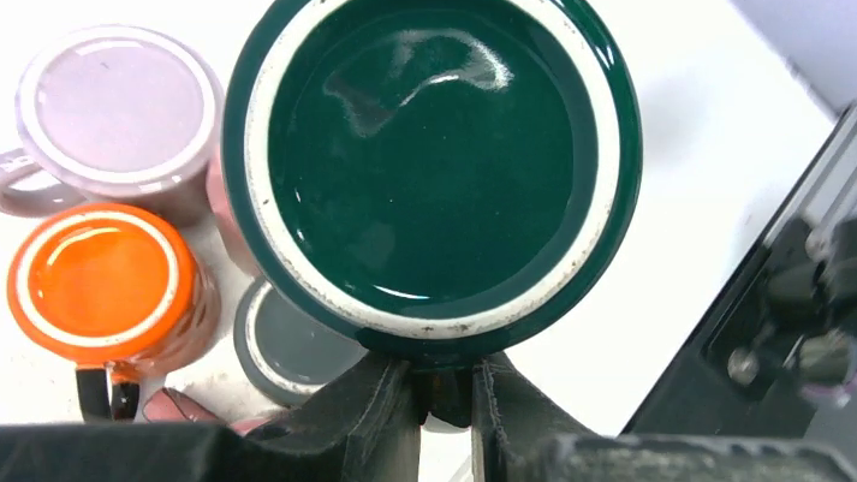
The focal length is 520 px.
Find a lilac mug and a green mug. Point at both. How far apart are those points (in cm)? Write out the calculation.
Lilac mug: pixel (118, 108), depth ≈ 27.8 cm
Green mug: pixel (436, 162), depth ≈ 9.9 cm
Difference in the image plane ≈ 19.4 cm
Depth difference = 27.8 - 9.9 = 17.9 cm
Straight-line distance = √(difference in the image plane² + depth difference²) = √(19.4² + 17.9²) = 26.4 cm
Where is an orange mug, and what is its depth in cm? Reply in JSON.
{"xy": [100, 277], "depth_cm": 25.8}
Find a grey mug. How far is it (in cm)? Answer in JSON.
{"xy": [285, 344], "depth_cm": 27.3}
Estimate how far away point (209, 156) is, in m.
0.287
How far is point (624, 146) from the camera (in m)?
0.093
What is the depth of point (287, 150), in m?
0.096
